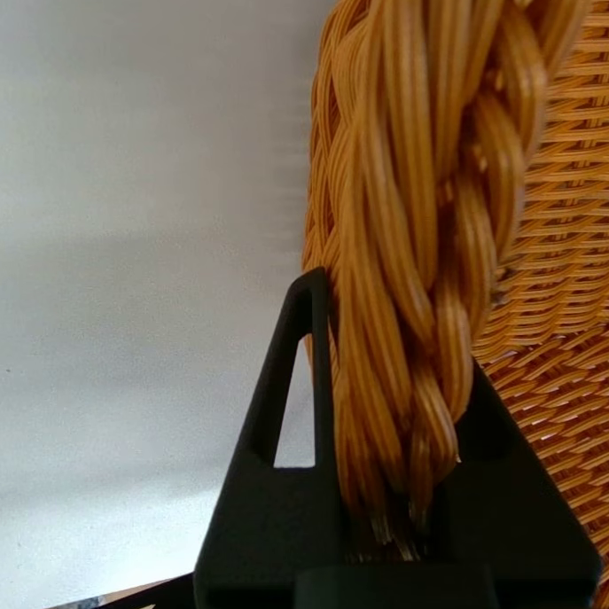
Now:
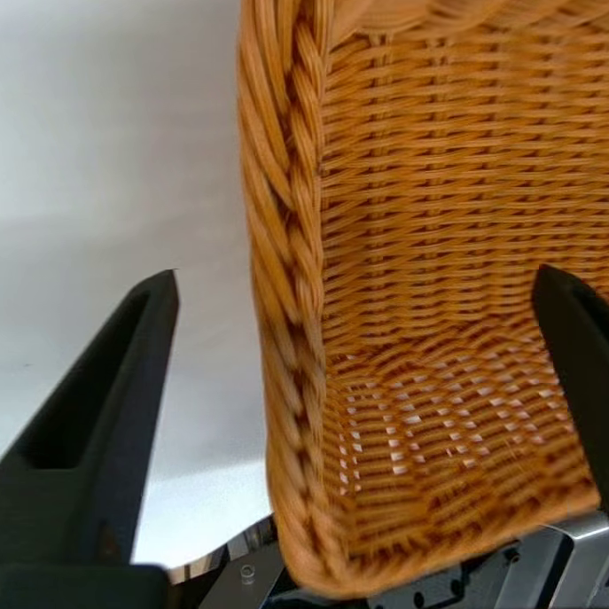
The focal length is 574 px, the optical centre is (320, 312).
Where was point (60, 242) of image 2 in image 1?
[43, 239]
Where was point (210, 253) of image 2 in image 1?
[220, 253]
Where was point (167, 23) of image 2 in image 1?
out of view
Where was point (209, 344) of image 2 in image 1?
[217, 351]
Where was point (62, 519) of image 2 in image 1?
on the gripper
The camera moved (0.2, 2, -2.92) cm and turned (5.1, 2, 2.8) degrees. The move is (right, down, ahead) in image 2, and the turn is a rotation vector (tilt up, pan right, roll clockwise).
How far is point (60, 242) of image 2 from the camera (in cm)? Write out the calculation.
In image 1: (43, 239)
Lens distortion: small
Corrected for the turn = (43, 239) rotated by (-5.1, -2, -2.8) degrees = (18, 304)
Parallax in y = 304 − 242 = 62 px
Pixels from centre = 304 − 312 = -8 px
Depth = (focal length × move down − pixels from centre × move ahead) / parallax = (574 × 2 − (-8) × (-2.92)) / 62 = (1148 − 23.36) / 62 = 1124.64 / 62 = 18.1 cm
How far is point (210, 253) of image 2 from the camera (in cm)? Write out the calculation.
In image 1: (220, 253)
Lens distortion: small
Corrected for the turn = (220, 253) rotated by (-5.1, -2, -2.8) degrees = (198, 310)
Parallax in y = 310 − 253 = 57 px
Pixels from centre = 310 − 312 = -2 px
Depth = (focal length × move down − pixels from centre × move ahead) / parallax = (574 × 2 − (-2) × (-2.92)) / 57 = (1148 − 5.84) / 57 = 1142.16 / 57 = 20.0 cm
